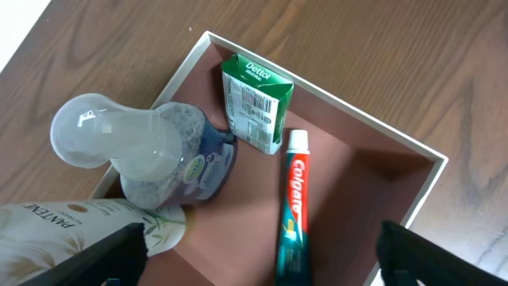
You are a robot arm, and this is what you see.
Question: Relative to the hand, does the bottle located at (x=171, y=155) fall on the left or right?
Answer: Left.

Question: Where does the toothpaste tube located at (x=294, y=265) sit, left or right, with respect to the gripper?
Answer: Right.

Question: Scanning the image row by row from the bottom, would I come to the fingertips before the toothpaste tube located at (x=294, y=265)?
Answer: No.

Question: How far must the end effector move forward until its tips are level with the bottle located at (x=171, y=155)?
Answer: 71 millimetres.

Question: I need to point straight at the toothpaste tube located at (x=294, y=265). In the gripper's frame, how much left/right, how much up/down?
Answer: 34 millimetres right, 122 millimetres down.

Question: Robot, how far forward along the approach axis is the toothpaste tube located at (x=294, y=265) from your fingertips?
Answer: 84 millimetres.

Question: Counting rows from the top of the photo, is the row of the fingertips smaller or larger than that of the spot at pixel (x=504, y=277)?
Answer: Smaller.

